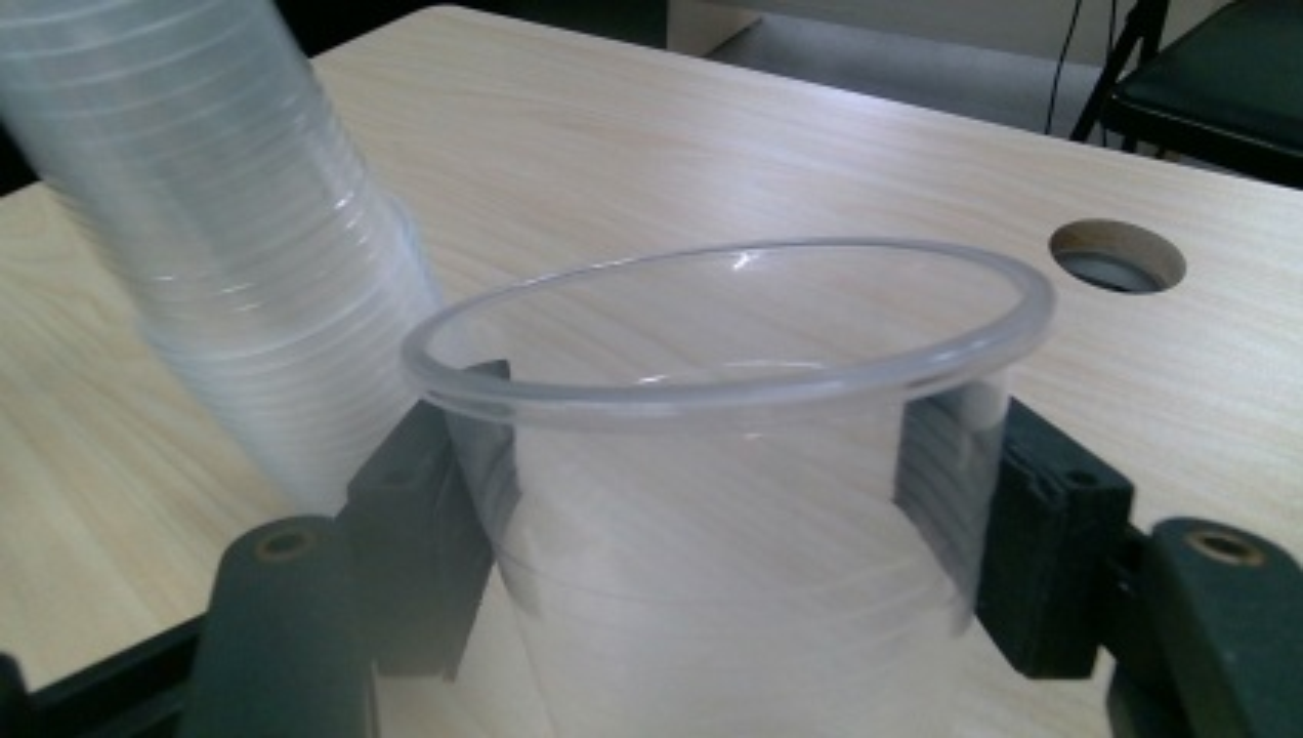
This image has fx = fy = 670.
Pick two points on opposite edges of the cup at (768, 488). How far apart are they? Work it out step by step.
True size ≈ 5.7 cm
Edge pixels: (471, 488), (991, 488)
Apparent size = 991 - 471 = 520 px
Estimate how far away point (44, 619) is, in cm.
21.0
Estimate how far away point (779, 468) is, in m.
0.061
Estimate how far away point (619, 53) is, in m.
0.472
